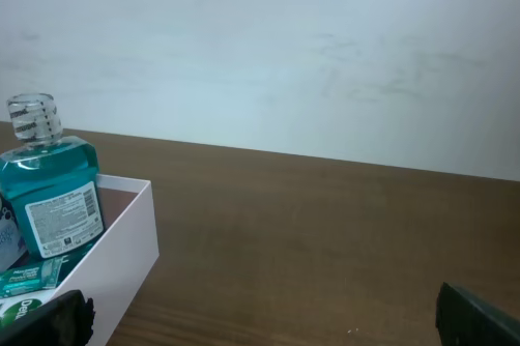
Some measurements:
Does the toothpaste tube located at (5,310) lie left or right of the jaws?
a: left
b: right
a
Would the hand remain short of the toothpaste tube located at (5,310) following a 8.4 inches forward move along its axis?
a: No
b: Yes
a
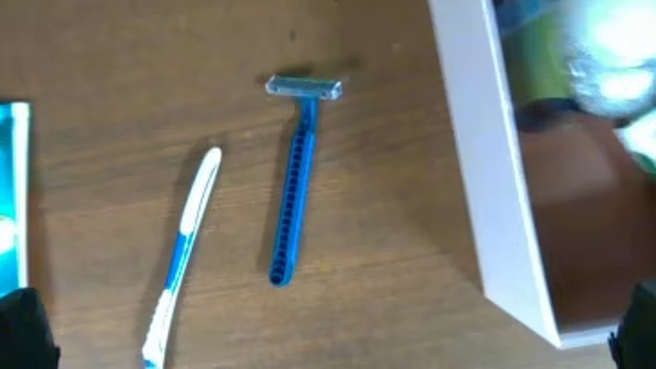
Does the blue handle lie left or right of the jaws?
a: right
b: left
b
Would the hand remain short of the blue handle following a 3.9 inches forward move along its axis?
a: Yes
b: No
a
